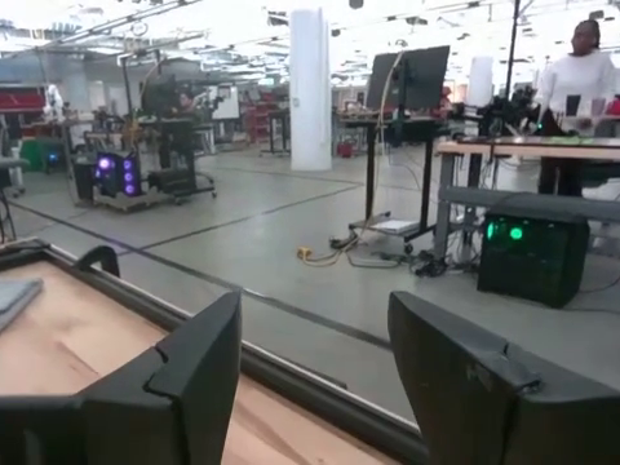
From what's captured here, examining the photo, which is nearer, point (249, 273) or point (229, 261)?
point (249, 273)

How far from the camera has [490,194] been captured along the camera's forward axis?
8.816 feet

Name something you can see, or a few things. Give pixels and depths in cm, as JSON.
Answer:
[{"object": "person", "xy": [578, 78], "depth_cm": 297.9}]

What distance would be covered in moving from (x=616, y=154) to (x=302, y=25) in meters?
3.949

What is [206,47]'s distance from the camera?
5531 mm

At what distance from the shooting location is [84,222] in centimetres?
410.8

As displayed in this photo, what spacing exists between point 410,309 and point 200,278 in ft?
9.268

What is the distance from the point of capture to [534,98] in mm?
3209

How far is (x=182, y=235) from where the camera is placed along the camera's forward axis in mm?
3688

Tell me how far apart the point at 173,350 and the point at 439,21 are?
225.75 inches

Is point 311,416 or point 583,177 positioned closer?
point 311,416

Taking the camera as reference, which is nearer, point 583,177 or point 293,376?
point 293,376

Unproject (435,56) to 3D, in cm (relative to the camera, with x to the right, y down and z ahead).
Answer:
(84.7, -119.6, 291.7)

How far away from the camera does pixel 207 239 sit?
3.573 m

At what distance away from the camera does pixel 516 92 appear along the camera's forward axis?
3.207 m

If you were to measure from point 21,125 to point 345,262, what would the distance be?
4.535m

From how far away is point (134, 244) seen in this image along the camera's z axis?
3.453 metres

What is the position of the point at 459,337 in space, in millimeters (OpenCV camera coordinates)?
(27, 19, 78)
